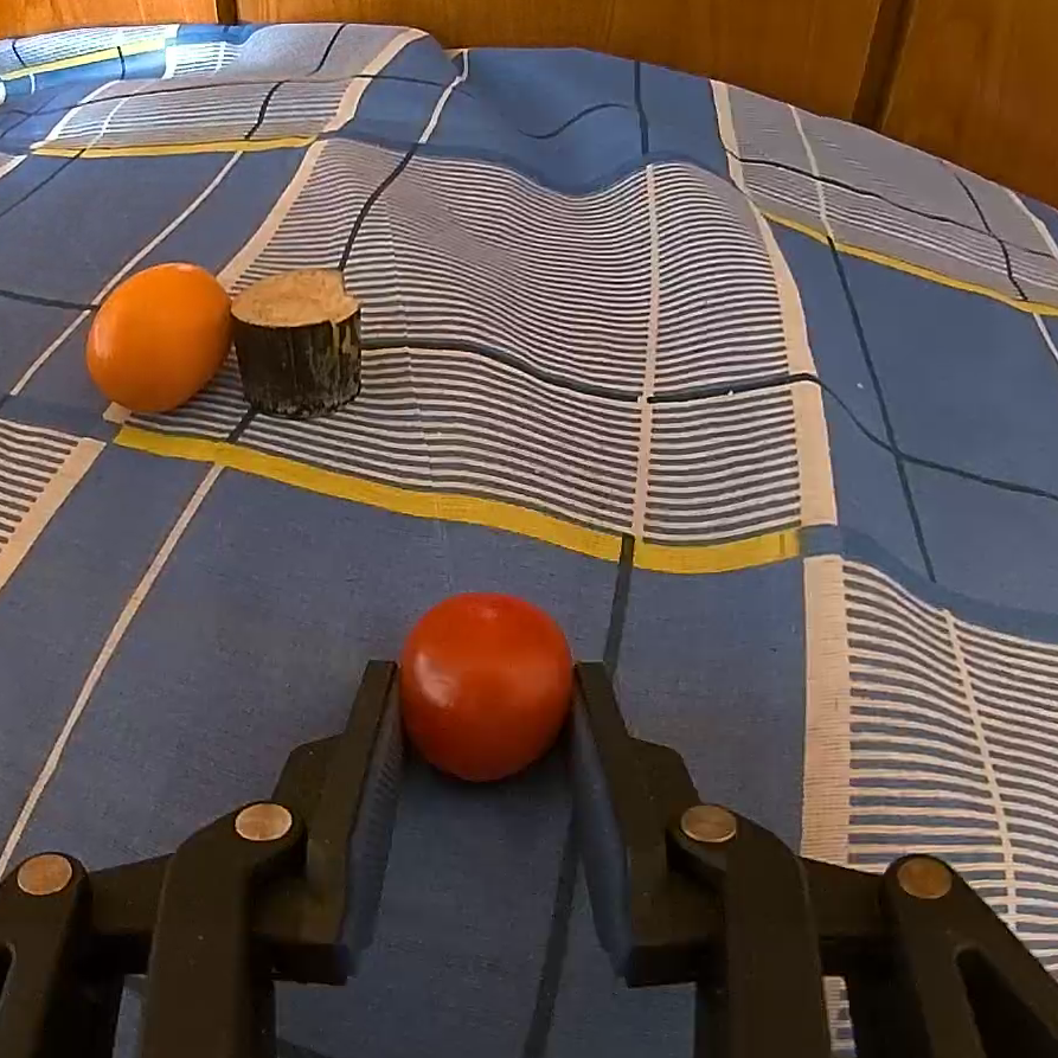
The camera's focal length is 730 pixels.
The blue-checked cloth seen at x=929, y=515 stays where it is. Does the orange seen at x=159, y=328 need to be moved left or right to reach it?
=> right
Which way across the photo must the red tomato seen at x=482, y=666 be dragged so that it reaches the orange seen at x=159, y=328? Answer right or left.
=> left
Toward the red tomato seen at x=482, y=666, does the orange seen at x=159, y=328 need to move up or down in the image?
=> down
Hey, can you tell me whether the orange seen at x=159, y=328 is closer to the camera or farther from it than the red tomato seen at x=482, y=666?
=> farther
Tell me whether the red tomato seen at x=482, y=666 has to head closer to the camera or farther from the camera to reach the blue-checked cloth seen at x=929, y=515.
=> farther
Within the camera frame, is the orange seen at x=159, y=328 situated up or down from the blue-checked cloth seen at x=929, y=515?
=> up
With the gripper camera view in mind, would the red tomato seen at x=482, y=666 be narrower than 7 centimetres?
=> Yes
